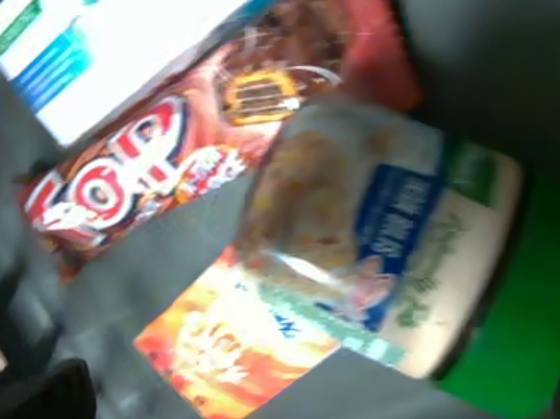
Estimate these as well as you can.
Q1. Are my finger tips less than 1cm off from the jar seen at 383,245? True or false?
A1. False

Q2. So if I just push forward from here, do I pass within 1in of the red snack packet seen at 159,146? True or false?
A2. False

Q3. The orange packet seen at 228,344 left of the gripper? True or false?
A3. True

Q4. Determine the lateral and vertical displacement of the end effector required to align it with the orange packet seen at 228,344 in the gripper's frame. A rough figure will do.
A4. Left: 3cm and down: 5cm

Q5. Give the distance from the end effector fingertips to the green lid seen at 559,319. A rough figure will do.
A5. Around 5cm

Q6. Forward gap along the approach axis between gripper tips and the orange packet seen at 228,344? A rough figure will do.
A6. Around 7cm

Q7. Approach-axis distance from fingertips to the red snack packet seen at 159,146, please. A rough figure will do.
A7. Around 10cm

